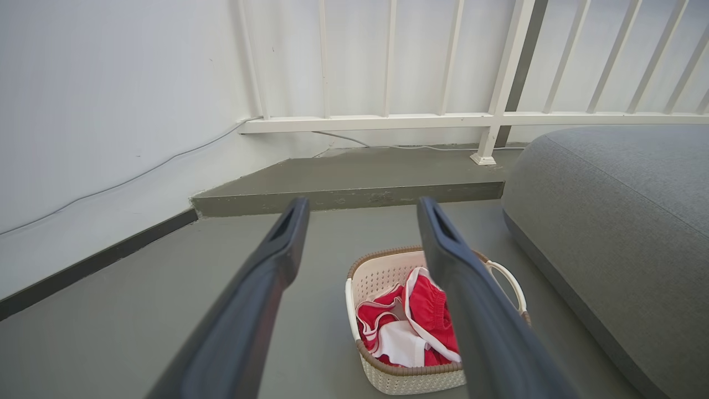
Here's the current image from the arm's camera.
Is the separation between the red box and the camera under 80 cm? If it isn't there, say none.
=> none
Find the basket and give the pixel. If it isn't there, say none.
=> [413, 379]
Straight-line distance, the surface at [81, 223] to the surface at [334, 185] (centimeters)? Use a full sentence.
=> A string stretched from the surface at [81, 223] to the surface at [334, 185] would measure 65.9 cm.
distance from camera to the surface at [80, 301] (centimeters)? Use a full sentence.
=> From the viewpoint of this photo, the surface at [80, 301] is 59.9 cm away.
